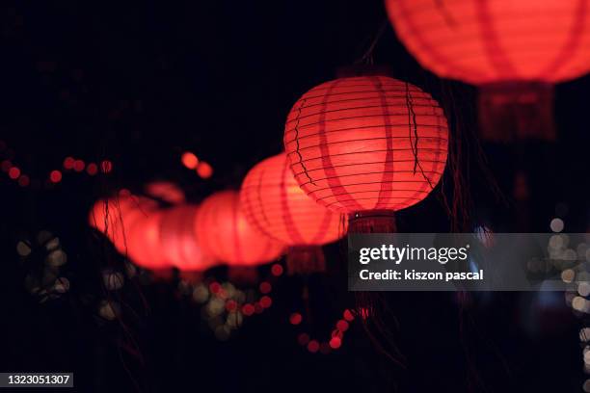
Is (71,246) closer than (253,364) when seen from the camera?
Yes

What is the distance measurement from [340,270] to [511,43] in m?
3.90

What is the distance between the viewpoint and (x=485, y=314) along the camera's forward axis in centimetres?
596

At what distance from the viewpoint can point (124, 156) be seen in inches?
273

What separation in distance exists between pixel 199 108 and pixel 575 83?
8.11ft

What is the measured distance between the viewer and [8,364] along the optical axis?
4555mm

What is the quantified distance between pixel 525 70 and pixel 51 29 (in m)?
3.48

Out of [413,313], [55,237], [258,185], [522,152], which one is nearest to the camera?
[522,152]

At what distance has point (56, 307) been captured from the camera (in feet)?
15.3

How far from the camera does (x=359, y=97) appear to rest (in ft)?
10.1

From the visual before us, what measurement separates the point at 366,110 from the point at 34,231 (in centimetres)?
230

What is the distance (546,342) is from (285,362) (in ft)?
6.45

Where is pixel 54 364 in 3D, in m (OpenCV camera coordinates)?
(-1.10, 0.77, 4.68)

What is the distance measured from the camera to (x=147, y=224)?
6750 mm

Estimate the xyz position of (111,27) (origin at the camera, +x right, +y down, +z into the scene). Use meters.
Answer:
(-0.98, -0.90, 5.46)

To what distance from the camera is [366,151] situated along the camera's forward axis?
3072 mm

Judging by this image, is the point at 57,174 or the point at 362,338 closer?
the point at 57,174

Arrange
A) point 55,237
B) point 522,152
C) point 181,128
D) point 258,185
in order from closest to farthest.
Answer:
1. point 522,152
2. point 258,185
3. point 55,237
4. point 181,128

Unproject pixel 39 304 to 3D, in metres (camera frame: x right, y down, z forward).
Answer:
(-1.16, 0.49, 4.64)

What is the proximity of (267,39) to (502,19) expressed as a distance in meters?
4.10

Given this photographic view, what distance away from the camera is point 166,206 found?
25.2 ft

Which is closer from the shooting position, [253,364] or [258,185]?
[258,185]

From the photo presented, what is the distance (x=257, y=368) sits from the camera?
786 cm
